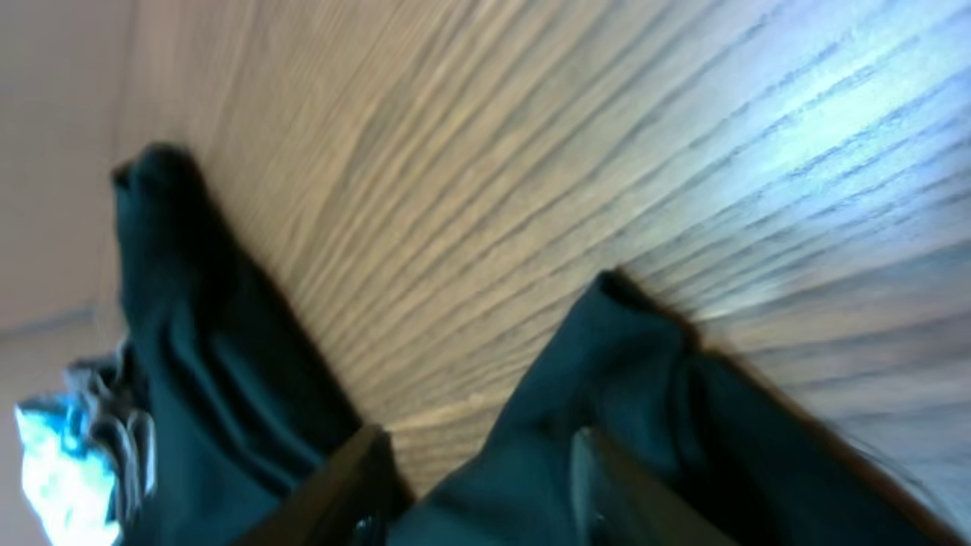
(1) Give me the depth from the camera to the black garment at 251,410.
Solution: The depth is 0.27 meters.
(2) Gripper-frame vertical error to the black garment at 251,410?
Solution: Move 0.11 meters down.
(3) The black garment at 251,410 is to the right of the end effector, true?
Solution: No
